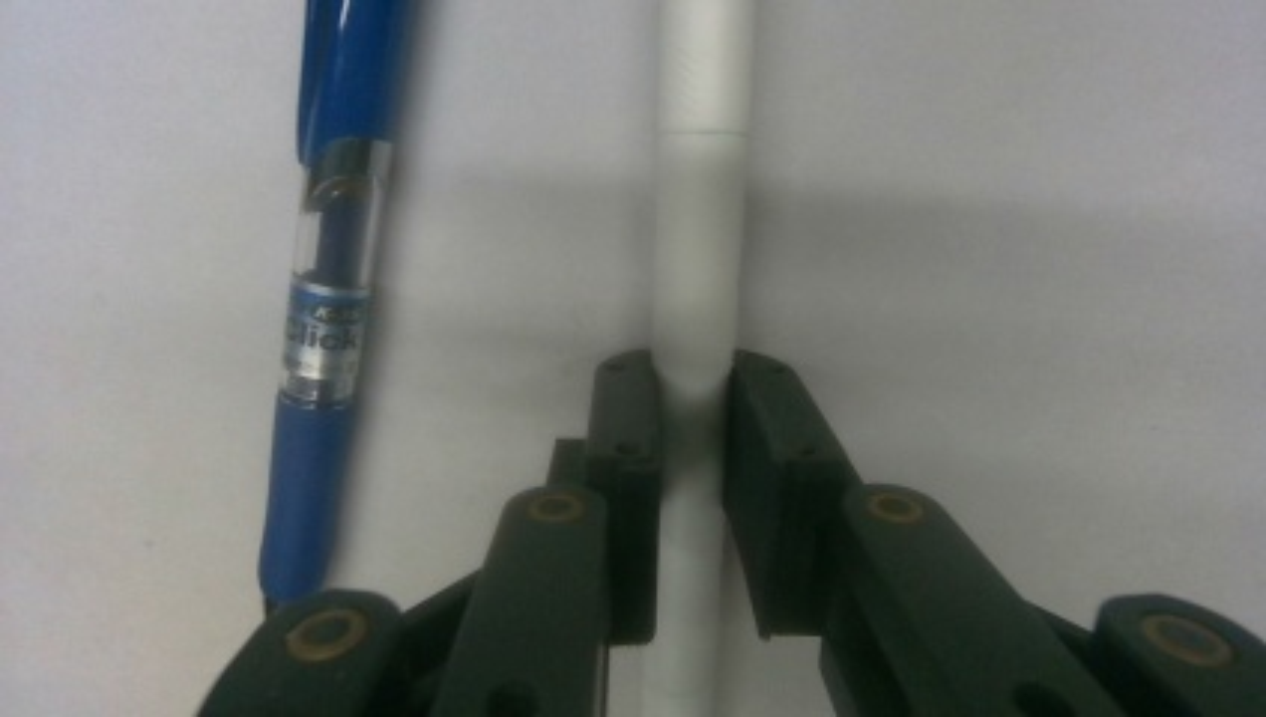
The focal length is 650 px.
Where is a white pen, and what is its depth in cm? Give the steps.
Pixel: (697, 225)
Edge pixels: (651, 356), (729, 359)
Size in pixels = √((729 - 651)² + (359 - 356)²) = 78 px
True size ≈ 1.0 cm
Distance = focal length · true size / size in pixels = 650 · 1.0 / 78 = 8.3 cm
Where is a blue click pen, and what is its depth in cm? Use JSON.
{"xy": [329, 300], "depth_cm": 10.1}
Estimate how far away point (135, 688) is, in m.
0.14
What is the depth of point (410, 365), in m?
0.11
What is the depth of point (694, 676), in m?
0.10
